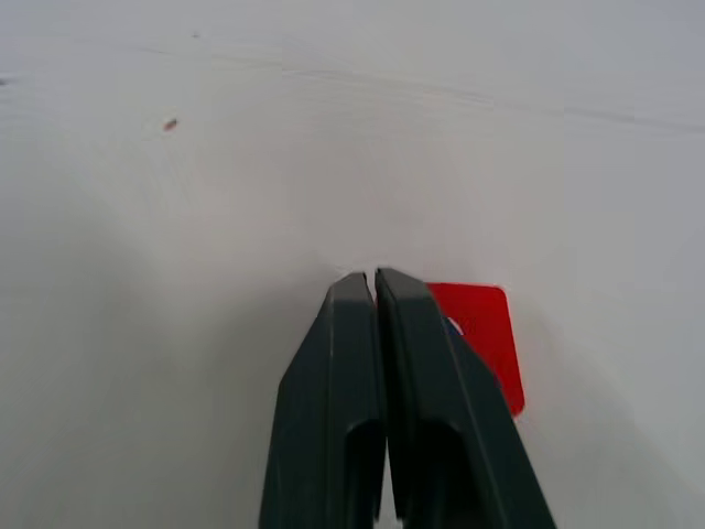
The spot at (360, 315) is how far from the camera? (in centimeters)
7.2 centimeters
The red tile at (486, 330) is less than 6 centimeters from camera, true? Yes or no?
no
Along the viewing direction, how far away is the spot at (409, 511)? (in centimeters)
6.6 centimeters
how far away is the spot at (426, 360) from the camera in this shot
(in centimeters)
6.3 centimeters
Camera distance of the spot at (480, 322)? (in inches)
4.3 inches
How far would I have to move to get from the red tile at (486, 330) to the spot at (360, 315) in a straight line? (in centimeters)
5.0 centimeters
